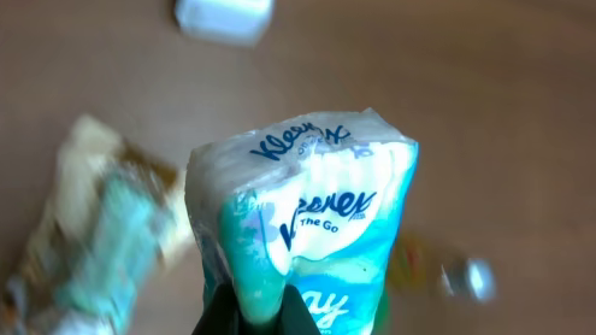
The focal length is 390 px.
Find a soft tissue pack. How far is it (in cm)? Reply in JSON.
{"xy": [296, 186], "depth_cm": 8.3}
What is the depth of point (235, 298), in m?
0.085
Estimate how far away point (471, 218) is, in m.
0.564
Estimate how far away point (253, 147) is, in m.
0.093
